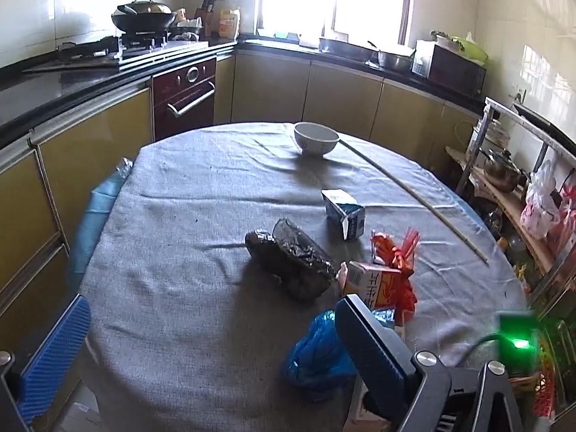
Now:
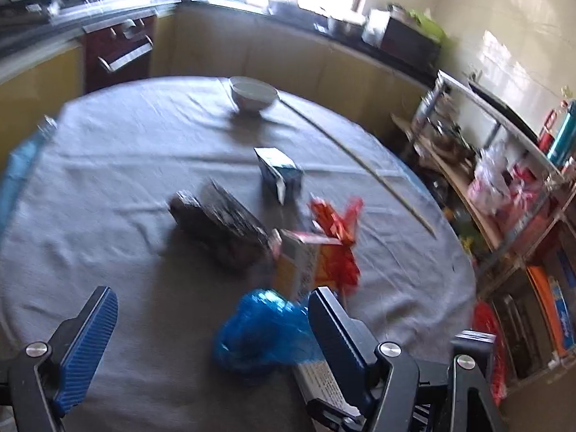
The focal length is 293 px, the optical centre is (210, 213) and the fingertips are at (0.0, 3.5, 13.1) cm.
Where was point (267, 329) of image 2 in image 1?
[333, 346]
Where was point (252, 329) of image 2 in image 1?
[321, 346]
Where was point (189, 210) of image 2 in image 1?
[265, 246]
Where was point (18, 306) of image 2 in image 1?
[102, 326]
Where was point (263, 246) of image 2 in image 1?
[331, 277]
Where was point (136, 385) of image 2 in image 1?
[211, 398]
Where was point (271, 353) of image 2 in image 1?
[336, 367]
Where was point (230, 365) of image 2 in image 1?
[300, 381]
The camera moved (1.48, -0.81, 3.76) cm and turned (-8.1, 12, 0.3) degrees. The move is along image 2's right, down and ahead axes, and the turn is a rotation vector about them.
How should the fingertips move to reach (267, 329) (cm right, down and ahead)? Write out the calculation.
Match in image 1: (333, 346)
Lens distortion: too large to triangulate
Depth by eye ≈ 19.5 cm
Right of the camera ≈ 4.1 cm
Down from the camera ≈ 8.3 cm
From the fingertips = (right, down, depth) - fingertips = (4.1, 8.3, 19.5) - (0.0, 3.5, 13.1) = (4.1, 4.8, 6.4) cm
Between the fingers? no
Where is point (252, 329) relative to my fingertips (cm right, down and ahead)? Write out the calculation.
Match in image 1: (321, 346)
Lens distortion: too large to triangulate
Depth by eye ≈ 19.9 cm
Right of the camera ≈ 3.1 cm
Down from the camera ≈ 8.4 cm
From the fingertips = (right, down, depth) - fingertips = (3.1, 8.4, 19.9) - (0.0, 3.5, 13.1) = (3.1, 4.9, 6.8) cm
Between the fingers? no
